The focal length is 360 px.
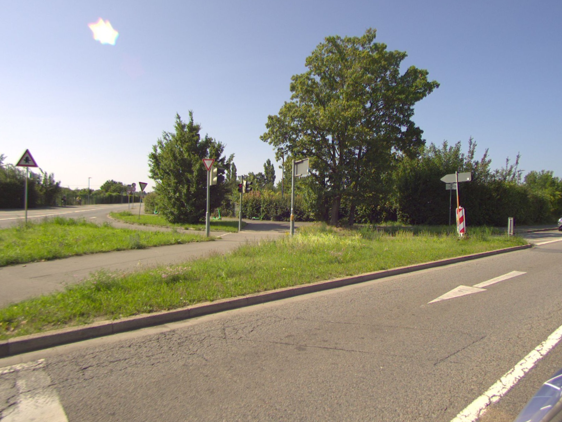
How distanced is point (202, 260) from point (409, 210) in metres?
23.4

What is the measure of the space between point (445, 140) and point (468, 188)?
4226 millimetres

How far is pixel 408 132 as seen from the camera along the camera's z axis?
84.8 ft

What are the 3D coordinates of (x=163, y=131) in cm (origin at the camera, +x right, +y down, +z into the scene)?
(-867, -560, 2592)

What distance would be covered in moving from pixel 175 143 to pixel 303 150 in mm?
9201

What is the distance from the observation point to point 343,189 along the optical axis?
72.1ft

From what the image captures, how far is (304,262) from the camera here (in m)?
8.41

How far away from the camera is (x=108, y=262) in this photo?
28.9ft

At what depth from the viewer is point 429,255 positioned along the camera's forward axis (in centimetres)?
1032

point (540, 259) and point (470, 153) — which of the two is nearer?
point (540, 259)

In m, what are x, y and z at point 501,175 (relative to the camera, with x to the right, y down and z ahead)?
(18.34, -2.84, 30.30)

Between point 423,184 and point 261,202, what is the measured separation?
43.9ft

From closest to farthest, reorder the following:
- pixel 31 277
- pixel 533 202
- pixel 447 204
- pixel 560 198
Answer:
1. pixel 31 277
2. pixel 447 204
3. pixel 533 202
4. pixel 560 198

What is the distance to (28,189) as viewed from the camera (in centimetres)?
4367

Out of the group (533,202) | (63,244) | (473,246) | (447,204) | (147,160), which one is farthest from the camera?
(533,202)

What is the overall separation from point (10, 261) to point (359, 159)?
61.8 ft

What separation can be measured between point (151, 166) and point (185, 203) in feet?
14.5

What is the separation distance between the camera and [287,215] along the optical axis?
103ft

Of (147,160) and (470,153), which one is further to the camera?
(470,153)

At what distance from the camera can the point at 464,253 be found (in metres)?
11.4

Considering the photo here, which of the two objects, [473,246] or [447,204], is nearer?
[473,246]

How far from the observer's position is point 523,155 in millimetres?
31169

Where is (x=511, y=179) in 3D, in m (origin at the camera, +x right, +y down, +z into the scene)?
(20.13, -2.67, 31.79)
